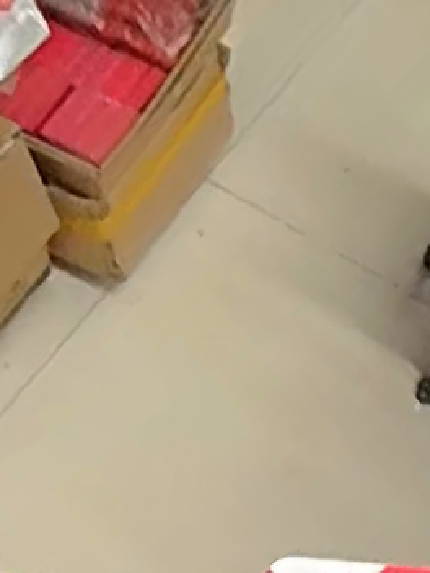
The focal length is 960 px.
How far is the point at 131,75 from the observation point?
142.6 cm

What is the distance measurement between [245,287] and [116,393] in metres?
0.26

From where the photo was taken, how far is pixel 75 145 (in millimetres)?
1375

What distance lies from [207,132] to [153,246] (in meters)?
0.20

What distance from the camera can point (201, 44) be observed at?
1.46 metres

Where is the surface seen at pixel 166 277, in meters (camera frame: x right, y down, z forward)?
(-0.077, -0.012, 1.517)

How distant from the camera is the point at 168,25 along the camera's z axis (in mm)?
1441

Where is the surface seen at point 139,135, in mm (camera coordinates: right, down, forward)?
(-109, -210, 1389)

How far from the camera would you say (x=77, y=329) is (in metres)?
1.50

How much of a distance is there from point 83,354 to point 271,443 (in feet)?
1.06

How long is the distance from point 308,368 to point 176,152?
1.295 ft

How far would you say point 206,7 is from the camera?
1.47 metres

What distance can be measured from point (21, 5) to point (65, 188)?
452mm

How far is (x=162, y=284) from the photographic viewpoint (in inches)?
59.61

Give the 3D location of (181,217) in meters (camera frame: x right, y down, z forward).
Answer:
(-0.057, -0.111, 1.613)

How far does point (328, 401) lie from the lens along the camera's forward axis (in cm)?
149.1

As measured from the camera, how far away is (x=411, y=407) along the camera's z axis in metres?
1.47
